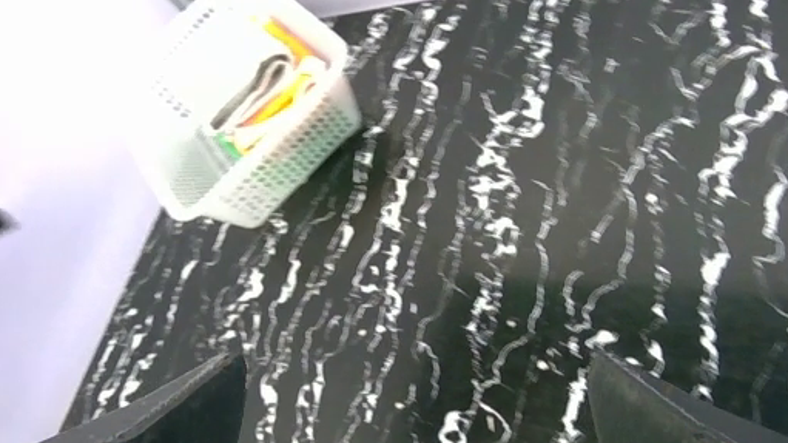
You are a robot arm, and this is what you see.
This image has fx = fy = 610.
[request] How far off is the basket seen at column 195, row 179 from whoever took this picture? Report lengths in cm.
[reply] about 76.1 cm
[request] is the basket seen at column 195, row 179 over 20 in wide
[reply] no
